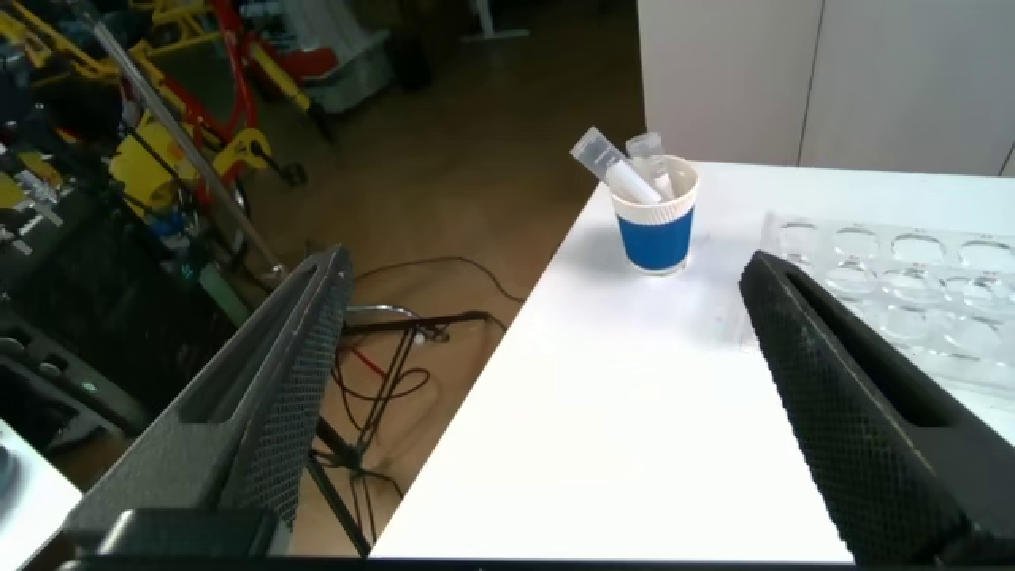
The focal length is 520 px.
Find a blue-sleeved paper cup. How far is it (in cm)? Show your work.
Location: (654, 222)
Opposite edges: (620, 226), (694, 209)
Span in the image = √((694 - 620)² + (226 - 209)²) = 76 px
Actual span ≈ 6.5 cm
Depth = focal length · actual span / span in the image = 520 · 6.5 / 76 = 44.5 cm
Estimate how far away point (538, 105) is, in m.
2.555
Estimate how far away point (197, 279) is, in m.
0.799
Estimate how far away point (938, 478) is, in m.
0.065
